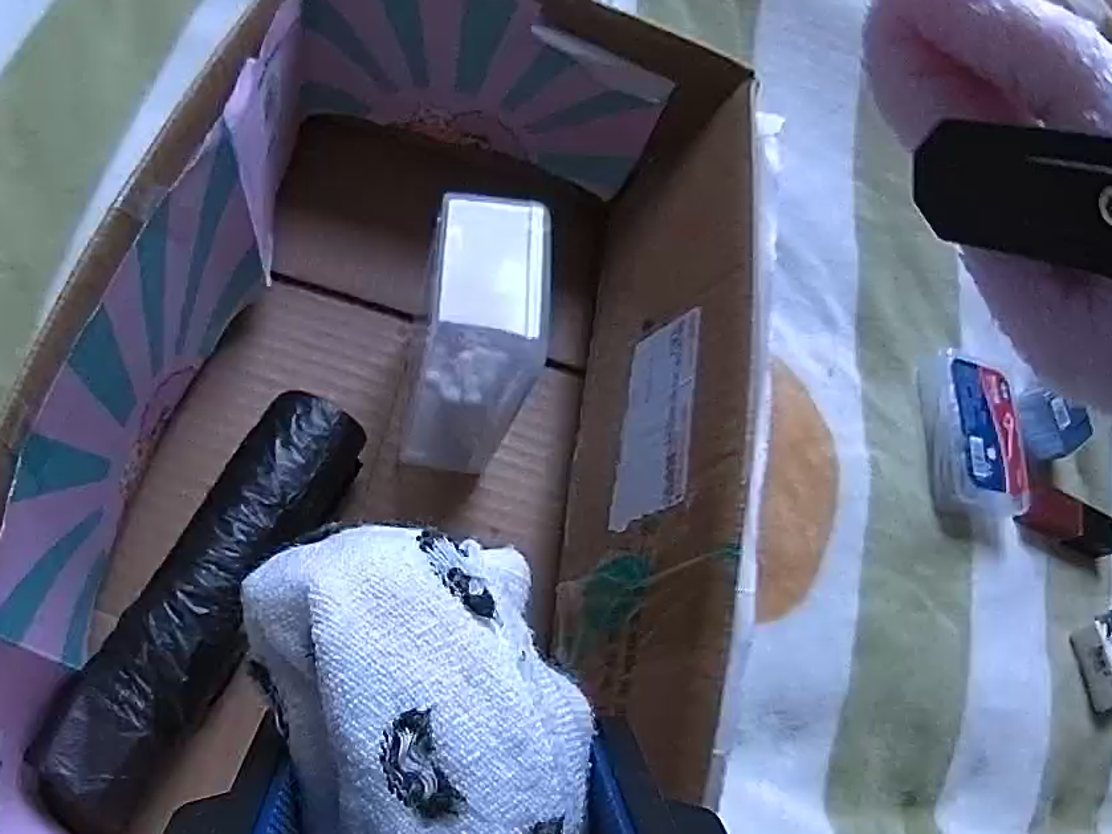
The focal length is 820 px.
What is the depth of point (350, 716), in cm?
10.0
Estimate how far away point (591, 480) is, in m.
0.259
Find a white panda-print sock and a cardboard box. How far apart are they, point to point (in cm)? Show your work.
White panda-print sock: at (436, 741), depth: about 10.1 cm
Cardboard box: at (681, 463), depth: about 21.3 cm
Difference in the image plane: about 7.8 cm
Depth difference = 21.3 - 10.1 = 11.2 cm
Distance = sqrt(difference in the image plane^2 + depth difference^2) = sqrt(7.8^2 + 11.2^2) = 13.6 cm
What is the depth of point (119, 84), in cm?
28.0
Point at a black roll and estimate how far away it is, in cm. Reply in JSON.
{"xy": [198, 609], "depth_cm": 22.5}
